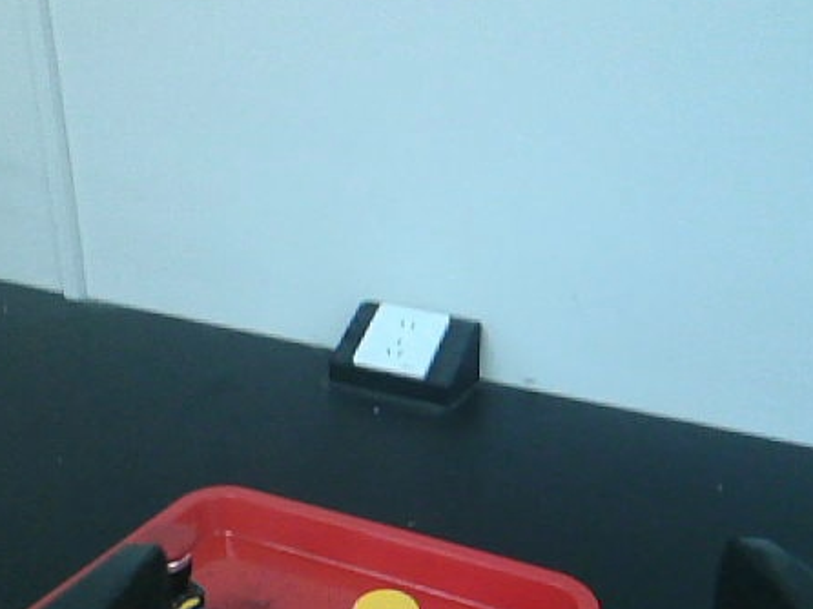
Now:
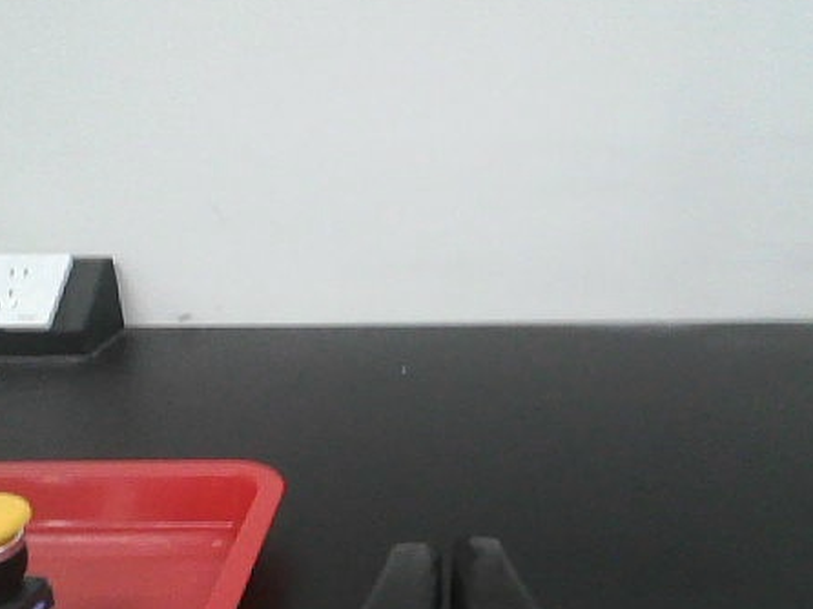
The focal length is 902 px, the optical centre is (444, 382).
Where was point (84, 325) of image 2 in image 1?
[450, 382]
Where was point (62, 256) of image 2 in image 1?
[443, 316]
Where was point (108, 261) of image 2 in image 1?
[477, 325]
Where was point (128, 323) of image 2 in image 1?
[482, 377]
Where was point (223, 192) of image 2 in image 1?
[584, 283]
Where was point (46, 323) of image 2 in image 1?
[422, 375]
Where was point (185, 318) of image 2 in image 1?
[529, 381]
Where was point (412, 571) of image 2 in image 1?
on the gripper
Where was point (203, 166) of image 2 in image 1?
[572, 260]
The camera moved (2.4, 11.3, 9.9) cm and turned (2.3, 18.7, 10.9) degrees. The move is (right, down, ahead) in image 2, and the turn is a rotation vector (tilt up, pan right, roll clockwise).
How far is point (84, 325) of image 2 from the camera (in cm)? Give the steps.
Same point in image 1: (450, 382)
Lens distortion: small
Without the rotation = (450, 382) rotated by (-2.3, -18.7, -10.9) degrees = (151, 447)
Shift in y = 447 − 325 = 122 px
Pixels from centre = 447 − 382 = 65 px
Depth = (focal length × move down − pixels from centre × move ahead) / shift = (902 × 11.3 − 65 × 9.9) / 122 = (10192.6 − 643.5) / 122 = 9549.1 / 122 = 78.3 cm
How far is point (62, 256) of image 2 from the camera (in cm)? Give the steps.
Same point in image 1: (443, 316)
Lens distortion: small
Without the rotation = (443, 316) rotated by (-2.3, -18.7, -10.9) degrees = (130, 380)
Shift in y = 380 − 256 = 124 px
Pixels from centre = 380 − 382 = -2 px
Depth = (focal length × move down − pixels from centre × move ahead) / shift = (902 × 11.3 − (-2) × 9.9) / 124 = (10192.6 − (-19.8)) / 124 = 10212.4 / 124 = 82.4 cm
